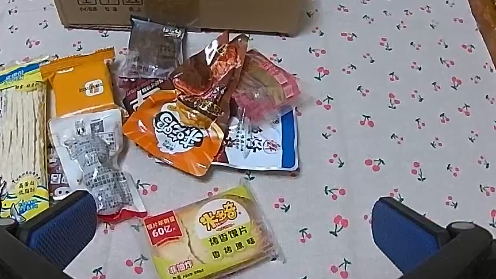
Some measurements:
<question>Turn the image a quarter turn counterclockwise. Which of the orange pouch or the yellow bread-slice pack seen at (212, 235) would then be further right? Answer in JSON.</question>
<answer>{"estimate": "the yellow bread-slice pack"}</answer>
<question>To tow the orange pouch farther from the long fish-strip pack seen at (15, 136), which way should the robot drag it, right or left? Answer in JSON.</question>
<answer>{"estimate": "right"}</answer>
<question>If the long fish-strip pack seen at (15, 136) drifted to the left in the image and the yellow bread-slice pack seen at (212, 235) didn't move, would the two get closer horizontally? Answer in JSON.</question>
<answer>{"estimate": "no"}</answer>
